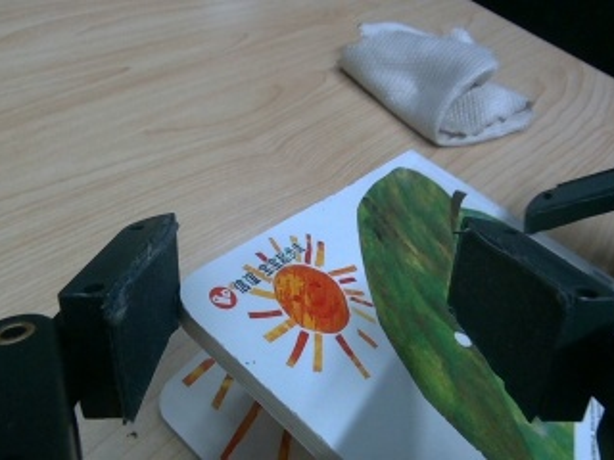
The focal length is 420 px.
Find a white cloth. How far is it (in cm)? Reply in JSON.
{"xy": [423, 71], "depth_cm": 26.7}
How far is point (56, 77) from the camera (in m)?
0.235
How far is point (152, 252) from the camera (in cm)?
8.1
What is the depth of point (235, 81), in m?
0.266
